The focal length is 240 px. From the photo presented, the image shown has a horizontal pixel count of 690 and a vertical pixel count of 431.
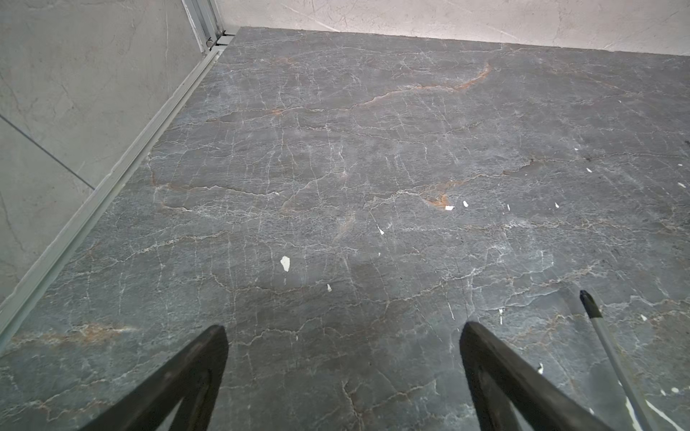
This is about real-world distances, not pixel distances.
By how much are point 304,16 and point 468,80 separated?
0.254m

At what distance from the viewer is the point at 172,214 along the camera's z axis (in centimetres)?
18.7

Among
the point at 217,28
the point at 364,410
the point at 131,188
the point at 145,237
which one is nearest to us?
the point at 364,410

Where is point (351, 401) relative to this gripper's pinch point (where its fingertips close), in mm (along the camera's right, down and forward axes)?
(5, 44, 32)

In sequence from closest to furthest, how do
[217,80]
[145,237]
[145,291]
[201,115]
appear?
1. [145,291]
2. [145,237]
3. [201,115]
4. [217,80]

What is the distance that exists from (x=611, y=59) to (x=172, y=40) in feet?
1.923

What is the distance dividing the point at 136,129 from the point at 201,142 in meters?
0.138

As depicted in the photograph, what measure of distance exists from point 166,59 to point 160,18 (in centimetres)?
4.4

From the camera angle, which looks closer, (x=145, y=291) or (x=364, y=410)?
(x=364, y=410)

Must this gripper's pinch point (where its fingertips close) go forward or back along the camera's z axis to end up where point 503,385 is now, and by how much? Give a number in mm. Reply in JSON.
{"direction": "back", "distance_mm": 28}

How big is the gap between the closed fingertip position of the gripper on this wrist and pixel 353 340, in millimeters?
52

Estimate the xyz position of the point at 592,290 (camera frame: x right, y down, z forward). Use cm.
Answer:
(16.1, 5.0, 15.6)

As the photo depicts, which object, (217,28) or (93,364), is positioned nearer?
(93,364)

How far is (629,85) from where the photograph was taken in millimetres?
281

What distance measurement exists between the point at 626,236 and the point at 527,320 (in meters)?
0.110

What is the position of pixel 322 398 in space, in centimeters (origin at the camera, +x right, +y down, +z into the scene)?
(-1.1, 9.4, 12.7)

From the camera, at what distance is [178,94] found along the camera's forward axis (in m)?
0.345

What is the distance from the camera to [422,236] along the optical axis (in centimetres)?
17.7

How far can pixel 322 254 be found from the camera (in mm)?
170

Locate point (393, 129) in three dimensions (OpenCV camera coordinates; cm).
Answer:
(4.9, -7.3, 23.8)

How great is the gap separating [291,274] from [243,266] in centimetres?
3.4

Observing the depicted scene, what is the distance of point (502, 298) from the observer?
0.154m

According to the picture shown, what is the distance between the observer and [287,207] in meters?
0.190

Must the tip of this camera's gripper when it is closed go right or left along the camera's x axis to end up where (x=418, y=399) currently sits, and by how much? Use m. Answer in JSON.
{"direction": "right", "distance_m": 0.040}

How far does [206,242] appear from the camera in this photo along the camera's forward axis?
0.175 m

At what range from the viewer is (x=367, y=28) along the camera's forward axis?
0.361 meters
